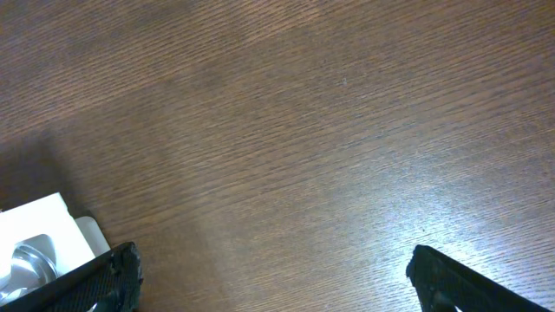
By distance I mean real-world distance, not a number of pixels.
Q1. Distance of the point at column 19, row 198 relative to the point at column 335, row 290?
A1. The 3D distance between the point at column 335, row 290 and the point at column 19, row 198 comes to 26.0 centimetres.

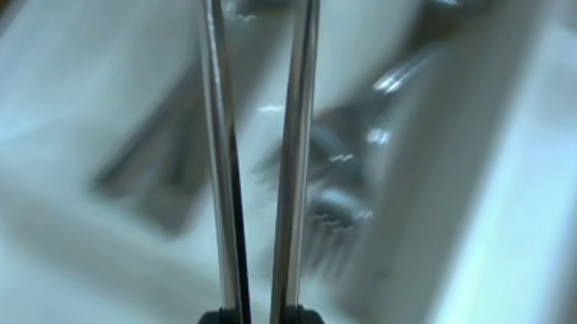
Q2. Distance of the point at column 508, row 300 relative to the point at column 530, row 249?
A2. The 3D distance between the point at column 530, row 249 and the point at column 508, row 300 comes to 2.9 centimetres.

